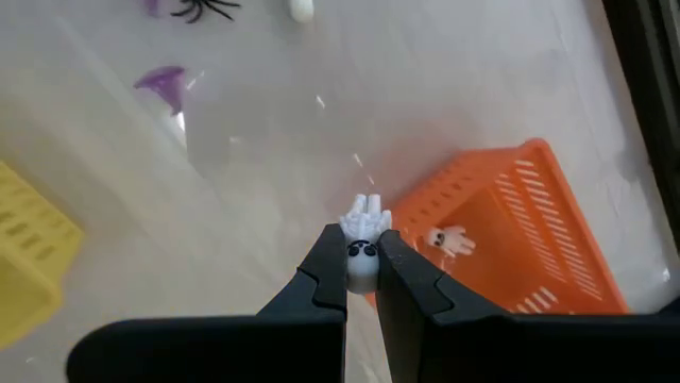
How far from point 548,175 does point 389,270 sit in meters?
0.131

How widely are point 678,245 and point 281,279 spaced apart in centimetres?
32.3

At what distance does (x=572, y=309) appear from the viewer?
0.234 meters

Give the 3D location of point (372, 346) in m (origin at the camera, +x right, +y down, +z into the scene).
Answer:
(0.024, 0.112, 0.248)

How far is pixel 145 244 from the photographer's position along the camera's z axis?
19.5 cm

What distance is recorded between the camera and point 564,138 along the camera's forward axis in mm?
231

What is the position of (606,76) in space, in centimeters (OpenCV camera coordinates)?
(17.5, -7.4, 22.3)

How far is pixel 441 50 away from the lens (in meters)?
0.196

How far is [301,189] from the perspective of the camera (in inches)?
8.02

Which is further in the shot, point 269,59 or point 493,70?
point 493,70

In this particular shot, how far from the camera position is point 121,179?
18.3cm

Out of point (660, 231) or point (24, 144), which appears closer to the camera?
point (24, 144)

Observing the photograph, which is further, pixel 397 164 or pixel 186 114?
pixel 397 164

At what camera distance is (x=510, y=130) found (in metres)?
0.220

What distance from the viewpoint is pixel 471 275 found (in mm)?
242

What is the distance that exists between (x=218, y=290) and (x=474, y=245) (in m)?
0.165

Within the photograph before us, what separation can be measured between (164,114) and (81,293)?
0.377ft

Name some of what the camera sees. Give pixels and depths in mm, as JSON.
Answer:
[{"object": "small white trinket", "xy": [361, 255], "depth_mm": 93}, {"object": "orange basket", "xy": [532, 234], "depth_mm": 230}]
